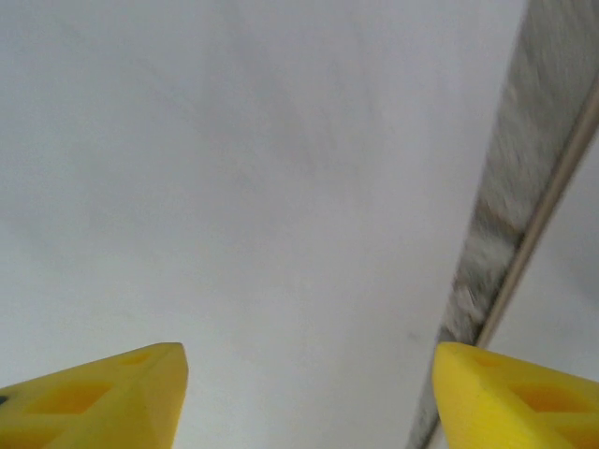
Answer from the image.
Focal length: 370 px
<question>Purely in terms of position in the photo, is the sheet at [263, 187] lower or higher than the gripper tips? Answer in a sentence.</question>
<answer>In the photo, the sheet at [263, 187] appears higher than the gripper tips.</answer>
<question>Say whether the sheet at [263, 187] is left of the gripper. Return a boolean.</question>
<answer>true</answer>
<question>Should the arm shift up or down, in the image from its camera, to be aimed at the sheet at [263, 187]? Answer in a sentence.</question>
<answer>Go up.</answer>
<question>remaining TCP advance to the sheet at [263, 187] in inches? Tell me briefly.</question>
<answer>Approx. 2.2 inches.</answer>
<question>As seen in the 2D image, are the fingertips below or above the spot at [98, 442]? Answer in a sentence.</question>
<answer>The fingertips appear above the spot at [98, 442] in the 2D image.</answer>
